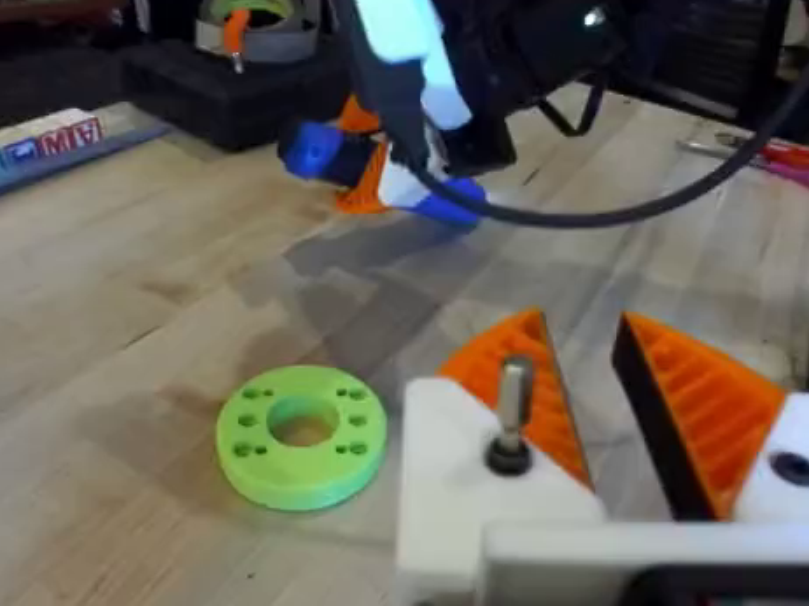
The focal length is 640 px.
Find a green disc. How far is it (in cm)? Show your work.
Position in the image: (291, 473)
Edge pixels: (216, 438), (386, 438)
Size in the image = 386 - 216 = 170 px
True size ≈ 8.7 cm
Distance = focal length * true size / size in the image = 640 * 8.7 / 170 = 32.8 cm
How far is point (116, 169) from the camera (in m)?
0.573
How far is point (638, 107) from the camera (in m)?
0.866
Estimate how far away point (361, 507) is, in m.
0.325
